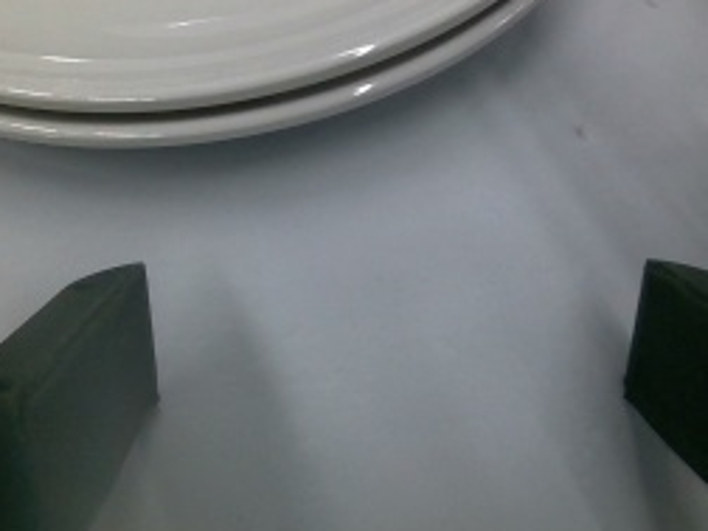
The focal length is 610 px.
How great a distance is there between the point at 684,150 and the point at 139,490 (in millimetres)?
121

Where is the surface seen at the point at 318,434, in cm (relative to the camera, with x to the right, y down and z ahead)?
(-0.6, 2.8, 10.1)

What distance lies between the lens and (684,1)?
0.14m

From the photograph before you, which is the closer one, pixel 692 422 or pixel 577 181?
pixel 692 422

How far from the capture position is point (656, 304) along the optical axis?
0.08 metres

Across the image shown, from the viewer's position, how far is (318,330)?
11.0 cm

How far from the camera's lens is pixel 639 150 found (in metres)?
0.13

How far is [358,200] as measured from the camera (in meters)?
0.12

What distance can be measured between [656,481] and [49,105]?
117mm

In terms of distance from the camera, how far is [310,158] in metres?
0.13

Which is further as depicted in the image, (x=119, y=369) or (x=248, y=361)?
(x=248, y=361)

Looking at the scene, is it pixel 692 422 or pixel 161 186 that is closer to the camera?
pixel 692 422

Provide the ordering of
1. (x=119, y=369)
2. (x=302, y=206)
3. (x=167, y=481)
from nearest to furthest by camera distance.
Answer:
1. (x=119, y=369)
2. (x=167, y=481)
3. (x=302, y=206)

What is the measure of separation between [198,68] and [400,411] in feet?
0.22

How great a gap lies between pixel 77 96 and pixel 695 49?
13.1 centimetres

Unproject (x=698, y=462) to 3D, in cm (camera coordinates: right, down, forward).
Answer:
(4.3, 2.5, 7.7)

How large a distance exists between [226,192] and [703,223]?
0.09 m

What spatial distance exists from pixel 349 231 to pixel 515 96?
1.94 inches

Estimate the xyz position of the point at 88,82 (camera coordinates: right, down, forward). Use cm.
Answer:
(-4.6, -3.1, 10.2)

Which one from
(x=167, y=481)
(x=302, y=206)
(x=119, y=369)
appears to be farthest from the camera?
(x=302, y=206)

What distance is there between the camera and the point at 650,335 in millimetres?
84

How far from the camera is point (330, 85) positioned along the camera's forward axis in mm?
107

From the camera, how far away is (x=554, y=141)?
0.13 metres
